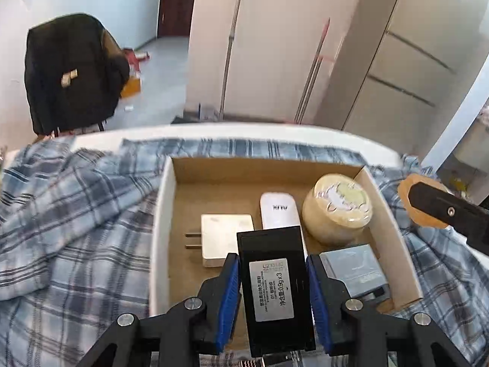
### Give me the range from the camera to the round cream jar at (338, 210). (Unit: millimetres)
219mm

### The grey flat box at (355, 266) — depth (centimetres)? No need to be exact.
20cm

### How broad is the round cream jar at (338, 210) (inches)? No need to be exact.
3in

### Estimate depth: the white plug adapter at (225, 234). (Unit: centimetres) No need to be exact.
20cm

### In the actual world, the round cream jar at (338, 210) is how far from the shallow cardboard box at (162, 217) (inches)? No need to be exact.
6in

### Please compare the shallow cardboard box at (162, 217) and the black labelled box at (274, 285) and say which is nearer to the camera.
The black labelled box

